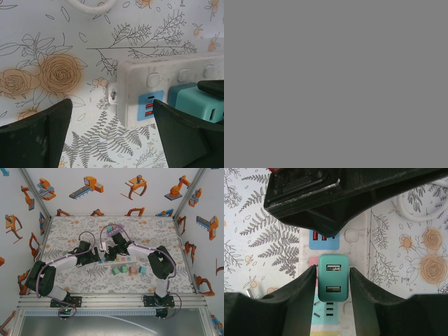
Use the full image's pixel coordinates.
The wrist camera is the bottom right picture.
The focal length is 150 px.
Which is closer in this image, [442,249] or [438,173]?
[438,173]

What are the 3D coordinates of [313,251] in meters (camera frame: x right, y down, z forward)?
(-0.025, -0.001, 0.170)

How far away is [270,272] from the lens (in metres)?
0.20

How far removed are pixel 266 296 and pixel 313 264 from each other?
96 mm

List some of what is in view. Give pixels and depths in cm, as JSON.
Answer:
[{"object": "teal plug", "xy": [332, 283], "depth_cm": 12.5}]

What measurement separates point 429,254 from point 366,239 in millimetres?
104

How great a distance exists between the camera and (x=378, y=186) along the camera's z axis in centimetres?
7.2

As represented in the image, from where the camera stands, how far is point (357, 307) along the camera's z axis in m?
0.10

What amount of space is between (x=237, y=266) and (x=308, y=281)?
0.14m

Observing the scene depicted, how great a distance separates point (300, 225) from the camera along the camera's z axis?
0.396ft

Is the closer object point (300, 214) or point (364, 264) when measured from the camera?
point (300, 214)

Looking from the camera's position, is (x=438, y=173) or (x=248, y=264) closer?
(x=438, y=173)

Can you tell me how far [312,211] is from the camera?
0.10 m

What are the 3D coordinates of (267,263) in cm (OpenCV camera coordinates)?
(-9.0, 1.5, 19.6)

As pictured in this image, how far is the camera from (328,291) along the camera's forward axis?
125mm

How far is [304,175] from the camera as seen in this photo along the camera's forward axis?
0.09 m

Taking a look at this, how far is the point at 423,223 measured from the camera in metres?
0.21
